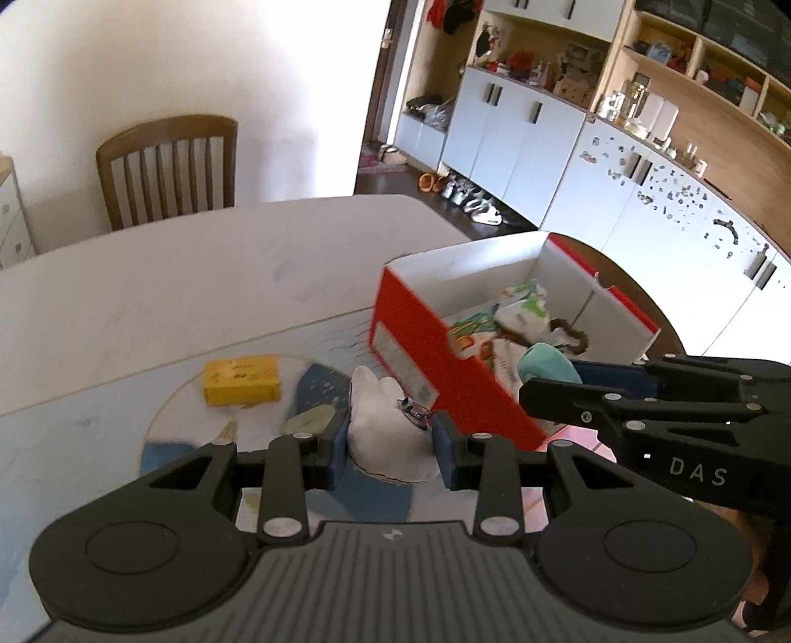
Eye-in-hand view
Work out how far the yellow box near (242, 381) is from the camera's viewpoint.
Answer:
About 31.0 centimeters.
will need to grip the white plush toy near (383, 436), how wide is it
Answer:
About 3.0 centimeters.
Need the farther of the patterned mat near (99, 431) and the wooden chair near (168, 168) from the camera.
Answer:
The wooden chair.
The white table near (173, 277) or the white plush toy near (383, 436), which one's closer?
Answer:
The white plush toy.
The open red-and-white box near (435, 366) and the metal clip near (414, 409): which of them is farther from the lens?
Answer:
The open red-and-white box.
